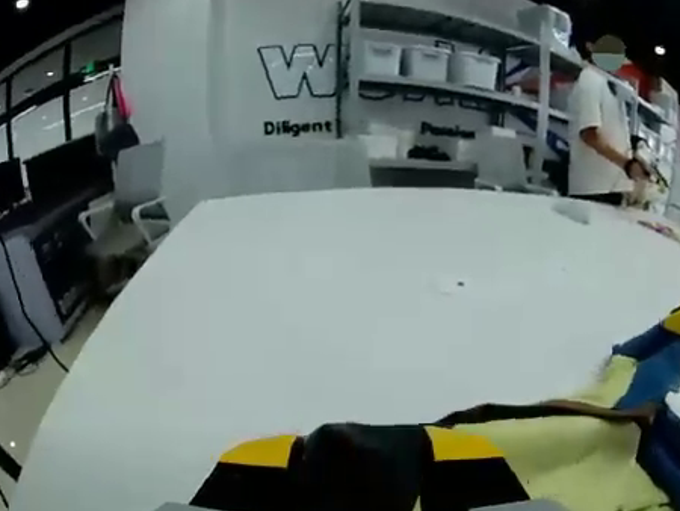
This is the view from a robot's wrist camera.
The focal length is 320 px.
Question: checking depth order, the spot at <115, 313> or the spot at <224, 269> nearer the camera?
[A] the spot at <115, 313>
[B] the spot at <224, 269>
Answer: A

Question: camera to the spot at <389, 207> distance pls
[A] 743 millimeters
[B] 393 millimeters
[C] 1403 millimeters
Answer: A

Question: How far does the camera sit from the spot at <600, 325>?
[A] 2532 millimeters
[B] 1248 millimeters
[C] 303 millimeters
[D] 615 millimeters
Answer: C

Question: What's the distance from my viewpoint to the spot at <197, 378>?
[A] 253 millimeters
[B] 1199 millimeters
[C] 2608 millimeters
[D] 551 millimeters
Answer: A

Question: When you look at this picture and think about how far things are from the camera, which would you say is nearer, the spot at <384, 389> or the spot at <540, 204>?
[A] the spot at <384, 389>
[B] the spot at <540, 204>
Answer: A

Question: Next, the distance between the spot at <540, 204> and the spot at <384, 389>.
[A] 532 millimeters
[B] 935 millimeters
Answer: B

